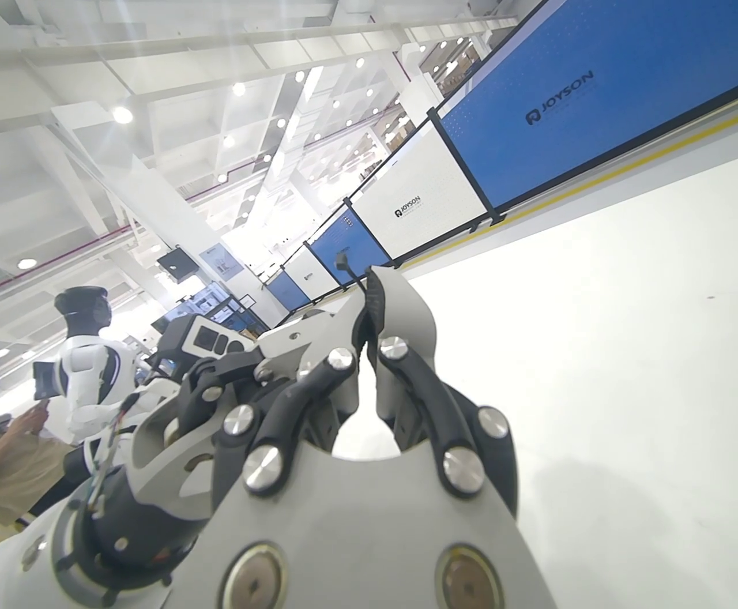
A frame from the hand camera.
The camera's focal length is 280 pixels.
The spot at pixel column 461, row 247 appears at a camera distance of 2.44 m.
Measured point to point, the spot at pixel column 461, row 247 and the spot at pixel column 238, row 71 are 6.86 m apart.
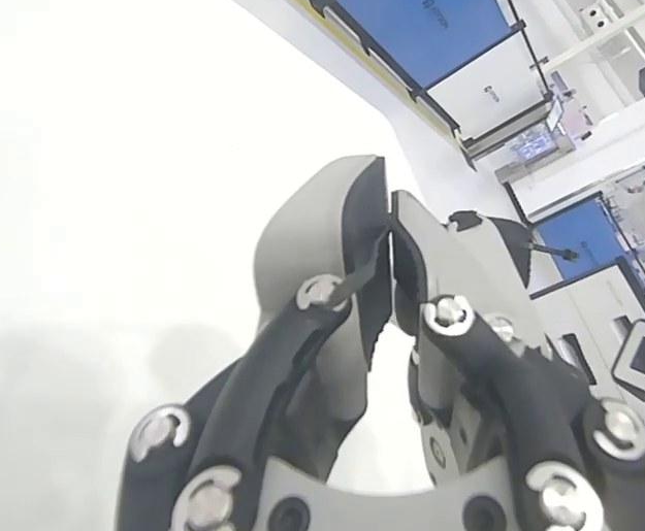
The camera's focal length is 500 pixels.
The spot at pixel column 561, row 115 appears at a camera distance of 3.36 m.
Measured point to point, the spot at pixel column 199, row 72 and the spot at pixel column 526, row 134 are 3.67 m apart.
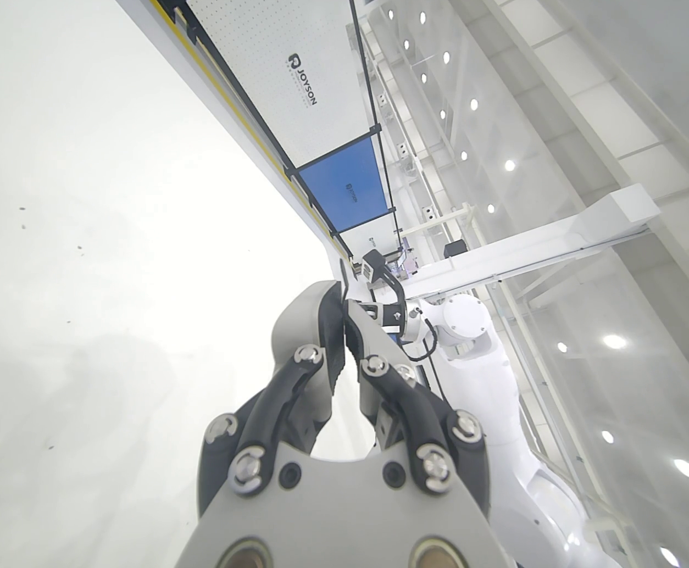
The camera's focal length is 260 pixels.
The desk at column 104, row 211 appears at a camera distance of 0.18 m.
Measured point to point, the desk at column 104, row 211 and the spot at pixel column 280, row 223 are 0.34 m apart.
